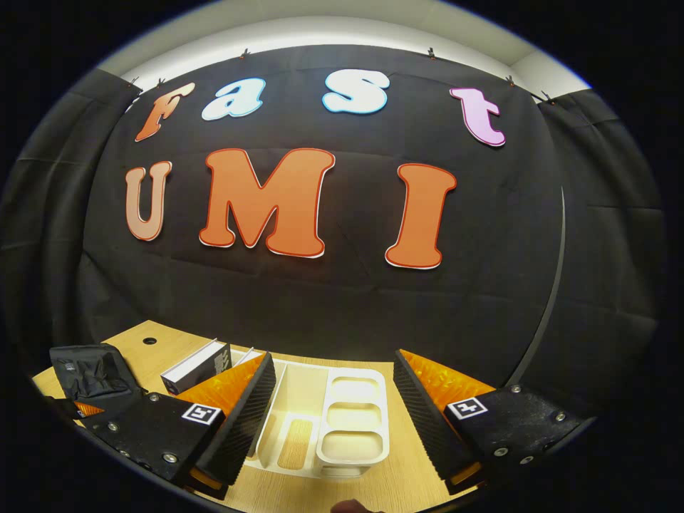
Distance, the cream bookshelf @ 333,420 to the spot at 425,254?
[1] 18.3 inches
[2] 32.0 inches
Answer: 1
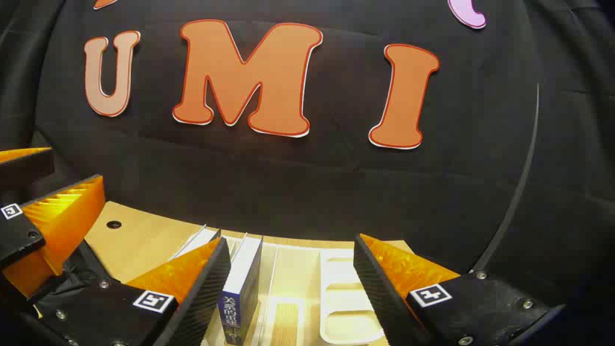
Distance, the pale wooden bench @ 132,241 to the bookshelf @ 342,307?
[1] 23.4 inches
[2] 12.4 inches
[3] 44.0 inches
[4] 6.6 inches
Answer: 1
